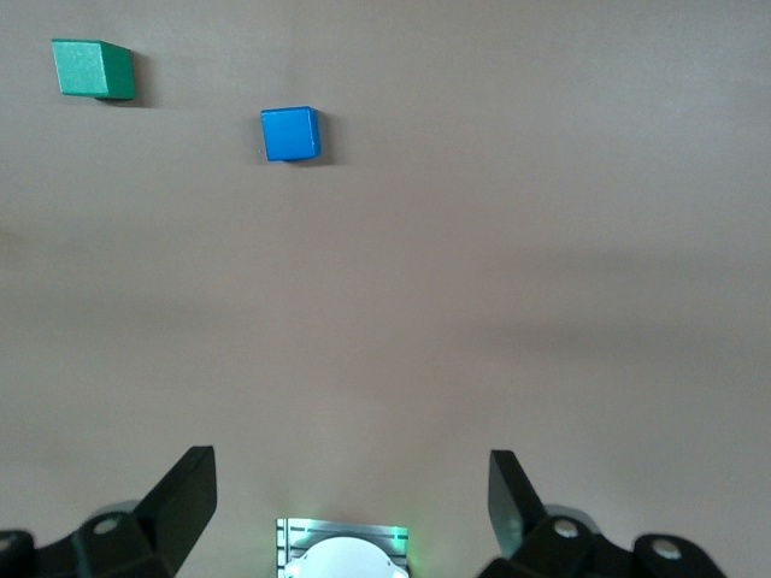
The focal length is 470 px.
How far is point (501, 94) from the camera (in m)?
0.492
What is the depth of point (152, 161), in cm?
52.4
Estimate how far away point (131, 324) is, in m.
0.590
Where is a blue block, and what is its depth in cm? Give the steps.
Position in the image: (290, 129)
Edge pixels: (264, 136), (318, 130)
Size in the image = √((318 − 264)² + (136 − 130)²) = 54 px
Real size ≈ 5.4 cm
Distance = focal length × real size / size in the image = 470 × 5.4 / 54 = 47.0 cm
